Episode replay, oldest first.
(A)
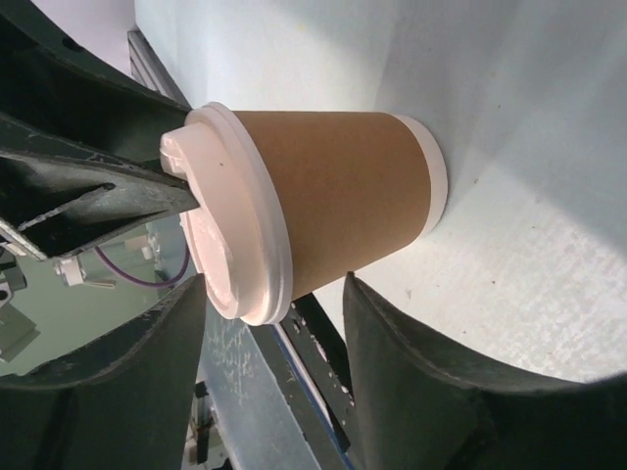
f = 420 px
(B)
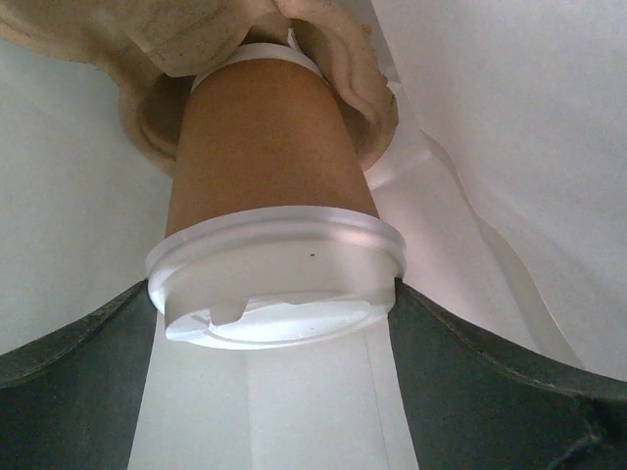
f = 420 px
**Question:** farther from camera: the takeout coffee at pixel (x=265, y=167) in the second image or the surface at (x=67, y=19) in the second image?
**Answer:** The surface at (x=67, y=19) in the second image

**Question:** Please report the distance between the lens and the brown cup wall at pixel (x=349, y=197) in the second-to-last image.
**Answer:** 15.7 cm

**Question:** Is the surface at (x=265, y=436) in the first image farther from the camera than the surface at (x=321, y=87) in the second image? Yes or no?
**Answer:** Yes

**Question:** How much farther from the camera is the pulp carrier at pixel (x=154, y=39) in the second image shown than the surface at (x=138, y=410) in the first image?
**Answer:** 8.7 cm

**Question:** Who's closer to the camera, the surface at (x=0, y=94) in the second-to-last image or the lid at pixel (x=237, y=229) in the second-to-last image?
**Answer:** The lid at pixel (x=237, y=229) in the second-to-last image

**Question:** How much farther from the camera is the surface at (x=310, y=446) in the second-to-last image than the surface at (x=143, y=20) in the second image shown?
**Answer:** 23.7 cm

